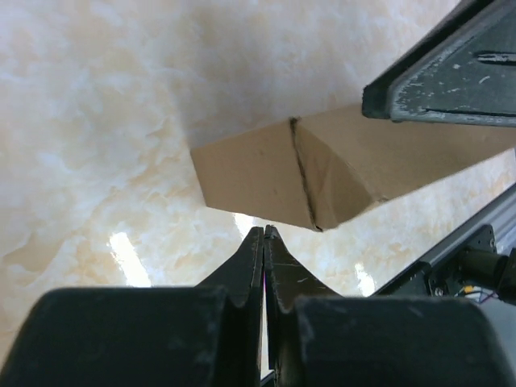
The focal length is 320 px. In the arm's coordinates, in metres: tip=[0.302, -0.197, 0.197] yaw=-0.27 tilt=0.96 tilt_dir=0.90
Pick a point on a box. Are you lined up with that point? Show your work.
Box: at (310, 172)
Where the gripper would land if lowered vertically: (175, 211)
Gap right in the image ≈ 0.020 m
Gap up in the image ≈ 0.029 m
Image right, in the arm's axes = (cos(yaw), sin(yaw)) = (cos(-0.27), sin(-0.27)) = (0.964, -0.267)
Image up, in the arm's axes = (-sin(yaw), cos(yaw)) = (0.267, 0.964)
Move = gap right × image right + gap up × image up = 0.020 × (0.964, -0.267) + 0.029 × (0.267, 0.964) = (0.027, 0.023) m
Target = tip + move = (0.302, -0.197) + (0.027, 0.023) = (0.329, -0.174) m
Distance to move = √(0.027² + 0.023²) = 0.035 m
Lined up (within 0.02 m)? 0.035 ≥ 0.02, so no
